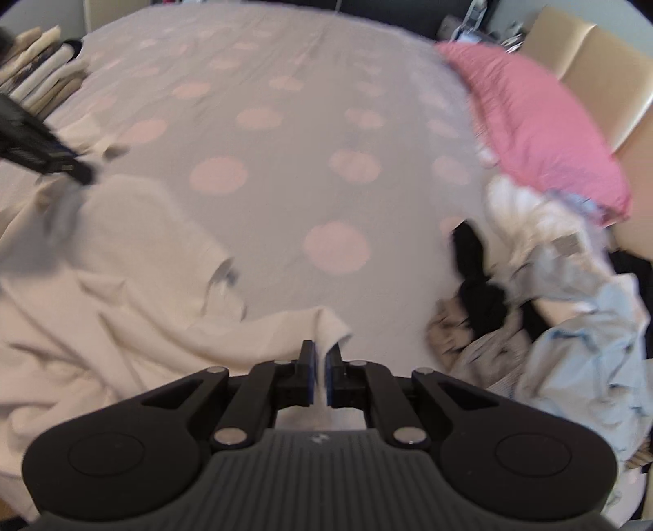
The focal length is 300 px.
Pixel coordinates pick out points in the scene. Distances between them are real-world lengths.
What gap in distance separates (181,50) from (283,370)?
820 mm

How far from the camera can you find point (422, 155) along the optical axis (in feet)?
1.52

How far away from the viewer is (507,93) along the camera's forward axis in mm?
541

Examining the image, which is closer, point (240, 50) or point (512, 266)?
point (512, 266)

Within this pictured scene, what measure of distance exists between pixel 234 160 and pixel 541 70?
0.88 metres

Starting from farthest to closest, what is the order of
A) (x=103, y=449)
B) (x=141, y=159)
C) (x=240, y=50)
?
(x=240, y=50), (x=141, y=159), (x=103, y=449)

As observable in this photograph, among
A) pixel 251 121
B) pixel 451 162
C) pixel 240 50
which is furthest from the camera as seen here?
pixel 240 50

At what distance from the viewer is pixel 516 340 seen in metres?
0.26

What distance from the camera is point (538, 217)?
14.78 inches

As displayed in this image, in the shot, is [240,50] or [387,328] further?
[240,50]

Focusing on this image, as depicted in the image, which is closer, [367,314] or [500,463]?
[500,463]

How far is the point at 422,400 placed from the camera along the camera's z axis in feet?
0.25

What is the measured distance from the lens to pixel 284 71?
536 millimetres

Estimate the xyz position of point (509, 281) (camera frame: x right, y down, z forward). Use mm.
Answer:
(212, 4, 304)

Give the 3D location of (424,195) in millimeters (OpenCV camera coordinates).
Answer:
(144, -119, 411)

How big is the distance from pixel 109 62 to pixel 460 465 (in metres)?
0.95

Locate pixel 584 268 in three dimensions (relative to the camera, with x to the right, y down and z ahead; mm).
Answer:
(299, -10, 257)

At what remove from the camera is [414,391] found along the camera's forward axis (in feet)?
0.27

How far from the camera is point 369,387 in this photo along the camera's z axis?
0.08 m

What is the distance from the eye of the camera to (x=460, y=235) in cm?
36.5

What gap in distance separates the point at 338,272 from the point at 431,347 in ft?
0.41

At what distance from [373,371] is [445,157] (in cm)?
49.8

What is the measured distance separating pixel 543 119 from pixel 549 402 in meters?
0.62
